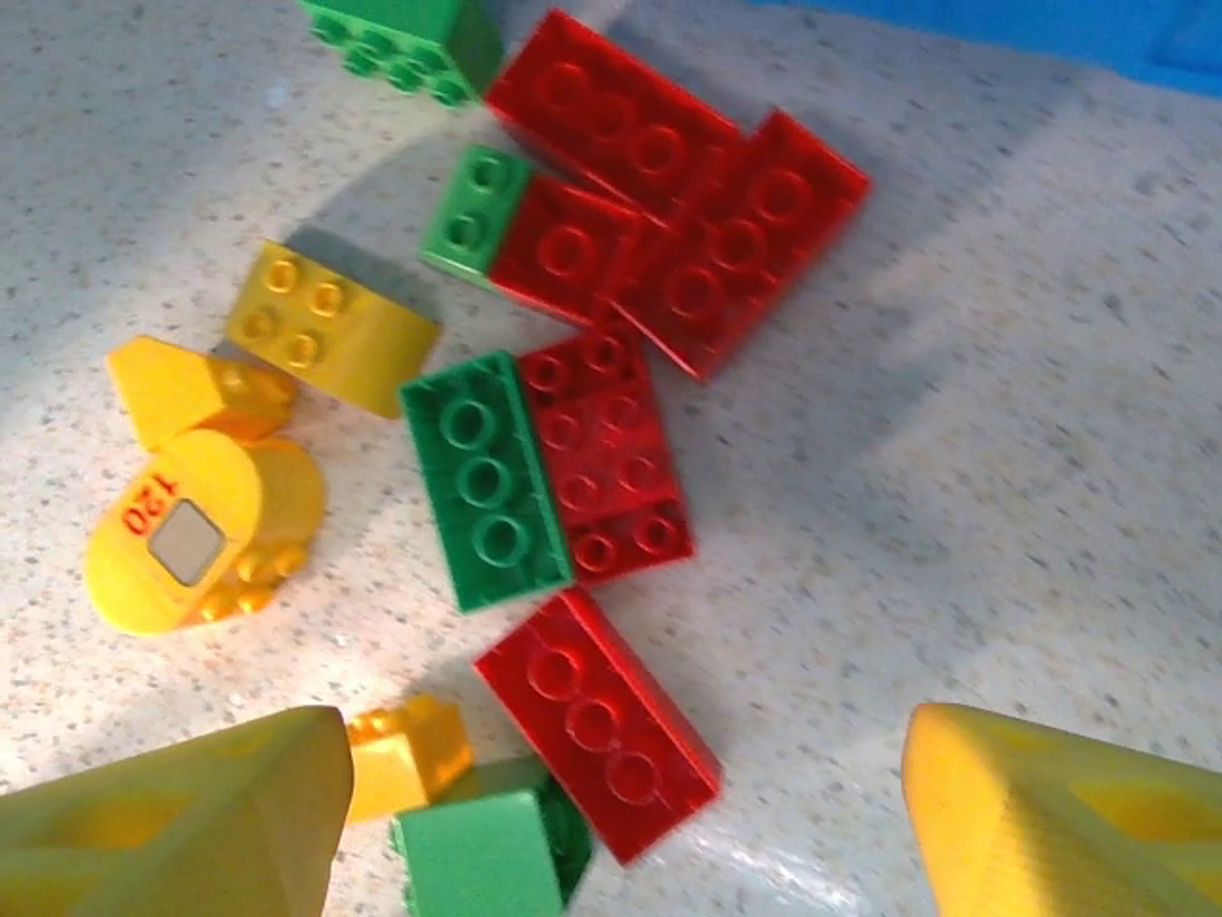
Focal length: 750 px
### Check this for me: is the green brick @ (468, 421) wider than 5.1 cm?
no

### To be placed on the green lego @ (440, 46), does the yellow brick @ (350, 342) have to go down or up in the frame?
up

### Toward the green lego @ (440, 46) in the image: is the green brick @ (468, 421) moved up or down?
up

